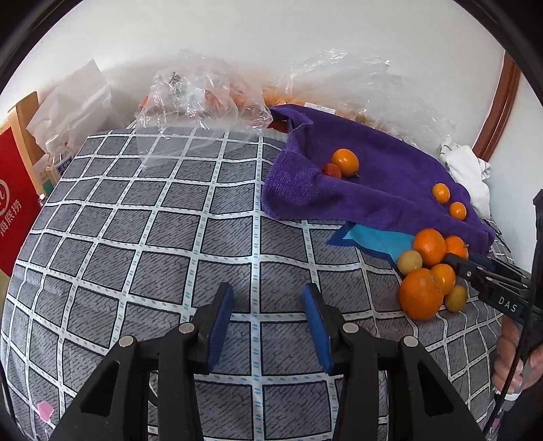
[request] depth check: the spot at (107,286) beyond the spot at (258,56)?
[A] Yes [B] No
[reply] B
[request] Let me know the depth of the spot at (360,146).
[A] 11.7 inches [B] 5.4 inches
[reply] A
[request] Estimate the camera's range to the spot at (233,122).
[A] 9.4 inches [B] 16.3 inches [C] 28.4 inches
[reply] A
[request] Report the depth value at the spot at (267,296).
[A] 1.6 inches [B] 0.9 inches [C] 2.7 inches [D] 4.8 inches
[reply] D
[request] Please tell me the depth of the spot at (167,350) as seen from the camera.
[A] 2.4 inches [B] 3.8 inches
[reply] A
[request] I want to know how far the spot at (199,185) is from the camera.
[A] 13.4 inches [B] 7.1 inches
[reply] B
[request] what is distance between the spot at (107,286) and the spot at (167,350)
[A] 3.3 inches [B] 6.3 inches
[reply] A
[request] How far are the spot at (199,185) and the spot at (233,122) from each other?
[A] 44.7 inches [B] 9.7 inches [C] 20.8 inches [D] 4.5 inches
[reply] D
